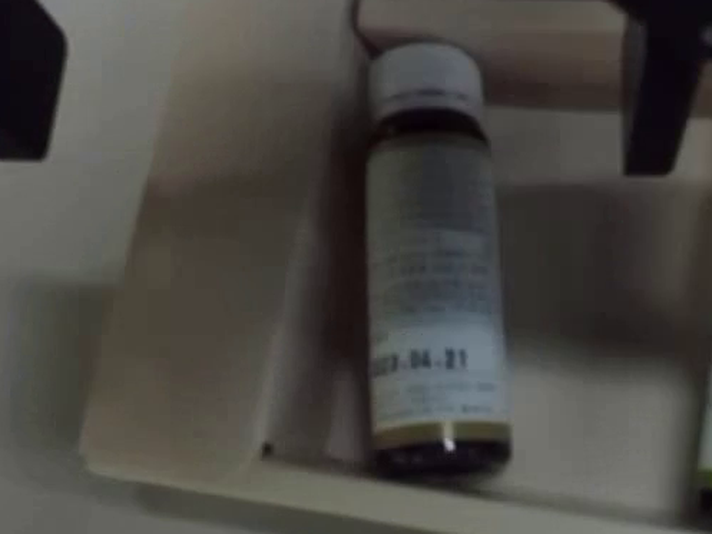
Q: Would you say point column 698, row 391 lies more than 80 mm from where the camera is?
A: yes
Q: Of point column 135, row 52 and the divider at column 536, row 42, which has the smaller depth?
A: the divider at column 536, row 42
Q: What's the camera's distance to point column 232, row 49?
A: 212 mm
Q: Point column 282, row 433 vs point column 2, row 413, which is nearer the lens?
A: point column 282, row 433
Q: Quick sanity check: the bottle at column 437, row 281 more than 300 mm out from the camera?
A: no
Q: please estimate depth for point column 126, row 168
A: 248 mm
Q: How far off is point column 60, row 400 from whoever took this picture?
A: 238 mm
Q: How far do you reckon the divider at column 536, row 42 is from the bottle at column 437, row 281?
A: 49 mm
